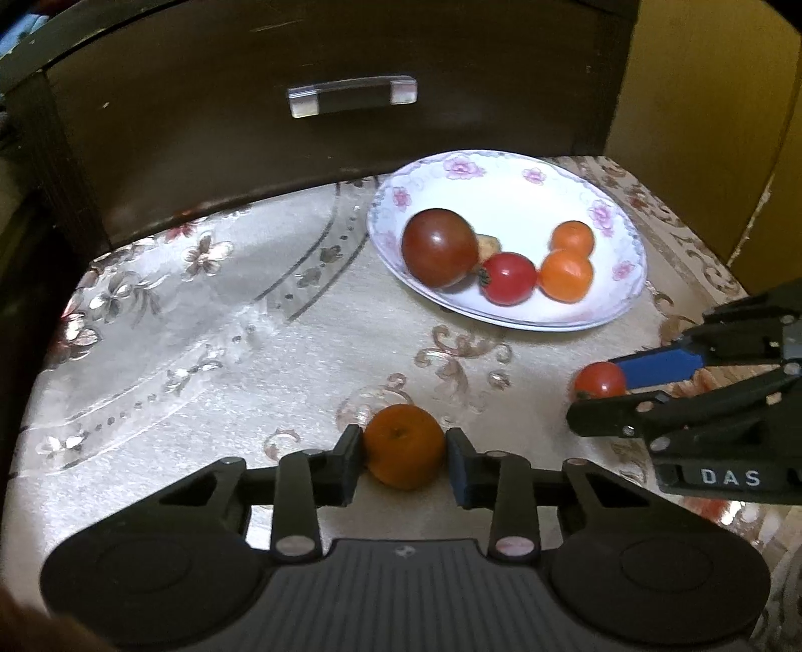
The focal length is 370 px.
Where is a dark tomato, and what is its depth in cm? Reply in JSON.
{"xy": [438, 243], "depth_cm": 17.8}
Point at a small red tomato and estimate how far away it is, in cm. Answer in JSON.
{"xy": [508, 277], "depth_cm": 19.0}
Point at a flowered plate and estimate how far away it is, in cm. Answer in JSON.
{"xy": [514, 197], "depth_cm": 26.4}
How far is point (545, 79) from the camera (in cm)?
24.6
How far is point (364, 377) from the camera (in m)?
0.189
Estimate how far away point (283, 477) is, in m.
0.087
